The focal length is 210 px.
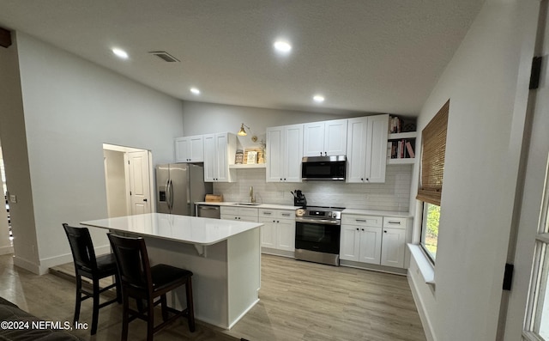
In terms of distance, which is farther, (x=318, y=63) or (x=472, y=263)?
(x=318, y=63)

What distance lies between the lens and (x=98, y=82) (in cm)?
372

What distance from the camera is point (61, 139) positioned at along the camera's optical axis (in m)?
3.32

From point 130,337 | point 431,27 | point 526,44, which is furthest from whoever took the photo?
point 130,337

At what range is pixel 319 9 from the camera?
4.75 feet

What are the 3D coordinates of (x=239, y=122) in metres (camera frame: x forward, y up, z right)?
(4.83, 1.10, -0.79)

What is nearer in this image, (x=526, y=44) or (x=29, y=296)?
(x=526, y=44)

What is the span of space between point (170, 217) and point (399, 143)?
3527mm

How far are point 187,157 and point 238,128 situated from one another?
1476mm

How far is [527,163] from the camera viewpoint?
2.59 ft

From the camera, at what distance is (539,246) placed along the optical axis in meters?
0.73

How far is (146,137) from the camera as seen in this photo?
4.56 metres

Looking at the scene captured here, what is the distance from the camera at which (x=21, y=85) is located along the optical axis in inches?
115

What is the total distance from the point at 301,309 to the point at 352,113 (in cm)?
318

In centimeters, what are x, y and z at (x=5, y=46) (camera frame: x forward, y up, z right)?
(293, 171, -373)

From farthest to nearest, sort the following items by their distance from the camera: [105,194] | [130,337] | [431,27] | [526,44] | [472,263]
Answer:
[105,194]
[130,337]
[431,27]
[472,263]
[526,44]

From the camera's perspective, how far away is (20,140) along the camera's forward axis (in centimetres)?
306

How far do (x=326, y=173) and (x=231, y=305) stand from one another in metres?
2.47

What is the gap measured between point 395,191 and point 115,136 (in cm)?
519

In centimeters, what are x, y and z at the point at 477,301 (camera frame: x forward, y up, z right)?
(109, -67, 104)

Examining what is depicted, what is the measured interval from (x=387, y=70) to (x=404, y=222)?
2196mm

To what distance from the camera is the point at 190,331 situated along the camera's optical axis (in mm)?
2002

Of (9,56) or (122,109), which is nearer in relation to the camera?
(9,56)
